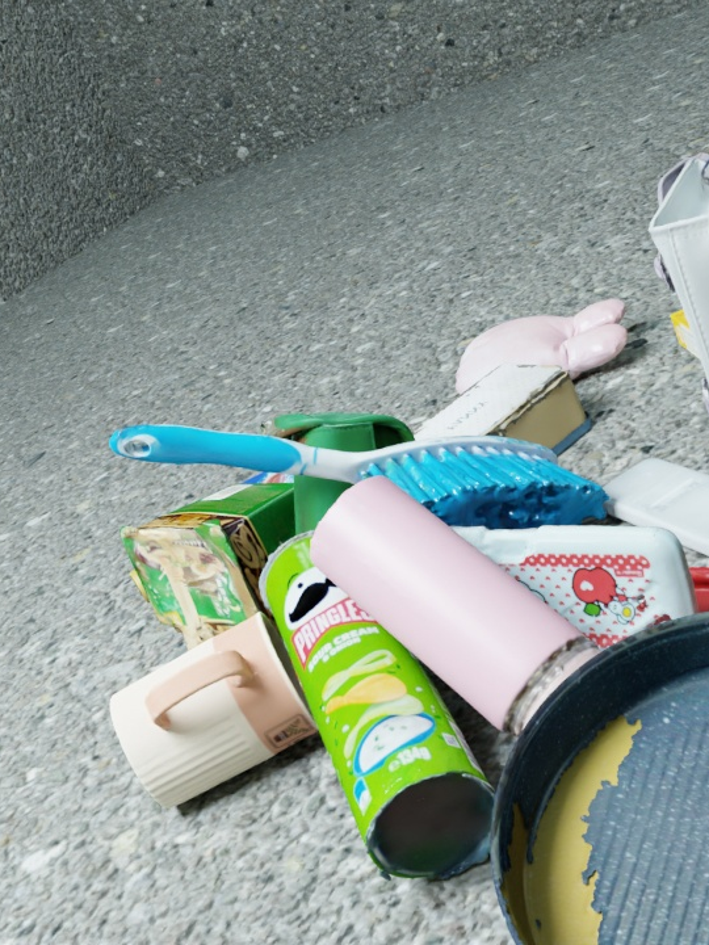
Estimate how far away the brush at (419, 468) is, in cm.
78.3
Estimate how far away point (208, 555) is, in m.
0.833
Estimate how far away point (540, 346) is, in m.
1.042
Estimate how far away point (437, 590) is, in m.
0.603
